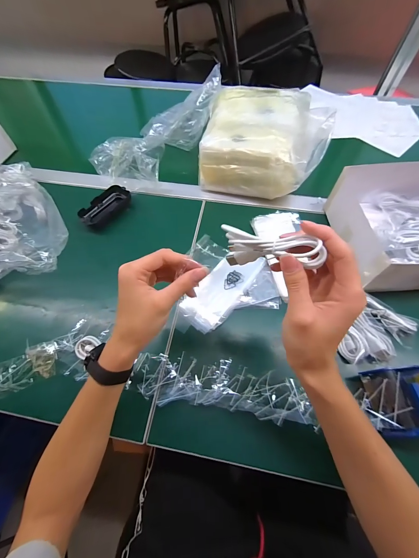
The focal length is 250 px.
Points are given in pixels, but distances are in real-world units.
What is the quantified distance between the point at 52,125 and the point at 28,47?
45.8 centimetres

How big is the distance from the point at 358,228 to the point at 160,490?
0.545m

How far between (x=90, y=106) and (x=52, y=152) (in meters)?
0.504

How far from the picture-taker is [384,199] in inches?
19.32

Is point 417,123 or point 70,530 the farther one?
point 417,123

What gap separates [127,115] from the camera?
2161 millimetres

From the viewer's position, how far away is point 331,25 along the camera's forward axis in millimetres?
1216

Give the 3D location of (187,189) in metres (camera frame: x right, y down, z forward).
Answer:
(-0.048, -0.198, 0.557)

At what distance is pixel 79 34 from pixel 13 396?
2.483 m

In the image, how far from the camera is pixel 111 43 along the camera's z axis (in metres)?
1.882

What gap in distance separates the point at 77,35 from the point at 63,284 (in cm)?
221.5

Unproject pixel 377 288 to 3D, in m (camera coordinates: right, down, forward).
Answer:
(0.259, 0.014, 0.395)

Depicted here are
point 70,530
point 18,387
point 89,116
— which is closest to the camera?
point 70,530

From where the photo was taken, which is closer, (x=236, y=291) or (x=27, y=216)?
(x=236, y=291)

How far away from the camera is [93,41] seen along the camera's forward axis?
1.833m

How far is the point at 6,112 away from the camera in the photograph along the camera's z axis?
163.3 centimetres

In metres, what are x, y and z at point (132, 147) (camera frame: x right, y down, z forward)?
(-0.159, -0.268, 0.511)

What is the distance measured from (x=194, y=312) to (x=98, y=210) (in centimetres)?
30.6

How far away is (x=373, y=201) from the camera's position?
0.501m

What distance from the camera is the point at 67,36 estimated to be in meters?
1.760

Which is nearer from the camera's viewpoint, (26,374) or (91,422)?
(91,422)

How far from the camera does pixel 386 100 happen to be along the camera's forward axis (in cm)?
72.9

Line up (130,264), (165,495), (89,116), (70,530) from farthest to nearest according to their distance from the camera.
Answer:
1. (89,116)
2. (165,495)
3. (70,530)
4. (130,264)
